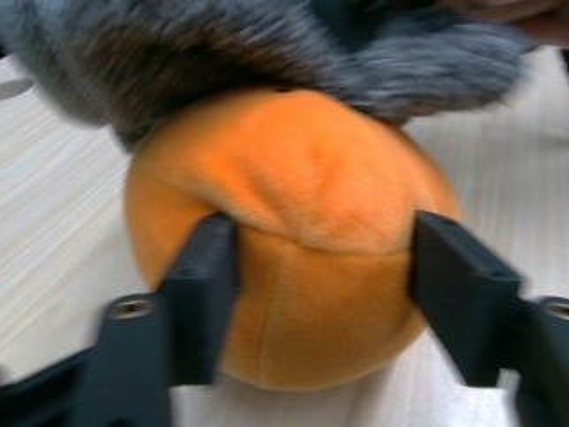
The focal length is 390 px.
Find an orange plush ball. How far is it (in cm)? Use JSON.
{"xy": [269, 155], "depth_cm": 8.9}
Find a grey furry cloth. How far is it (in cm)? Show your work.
Pixel: (125, 57)
Opposite edges: (36, 74), (518, 74)
Apparent size = 518 − 36 = 482 px
True size ≈ 13.8 cm
Distance from the camera = focal length × true size ÷ apparent size = 390 × 13.8 ÷ 482 = 11.2 cm
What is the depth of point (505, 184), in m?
0.24
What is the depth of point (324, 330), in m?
0.09
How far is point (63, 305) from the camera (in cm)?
19.6
